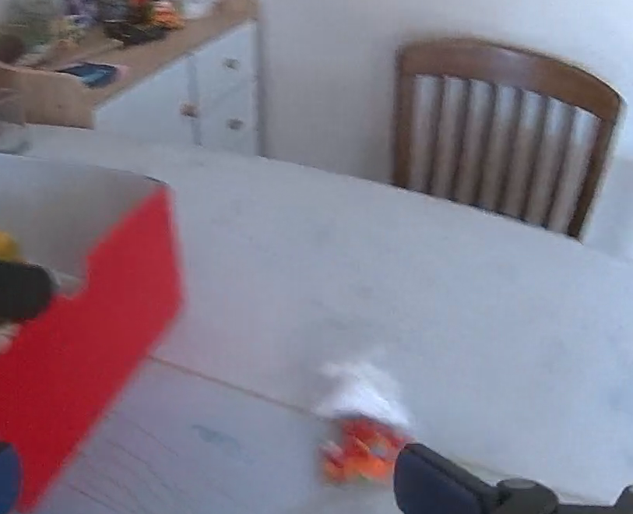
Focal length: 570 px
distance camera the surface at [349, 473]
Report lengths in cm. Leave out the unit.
31.9
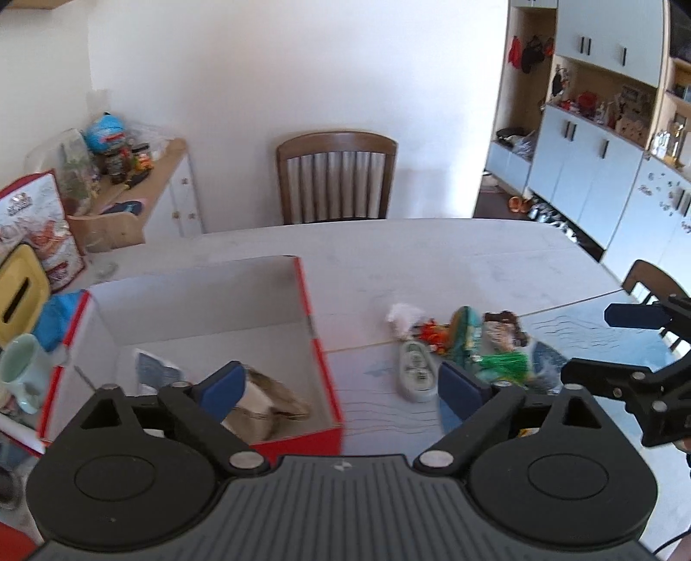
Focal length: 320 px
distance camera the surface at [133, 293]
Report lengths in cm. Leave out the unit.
33.6
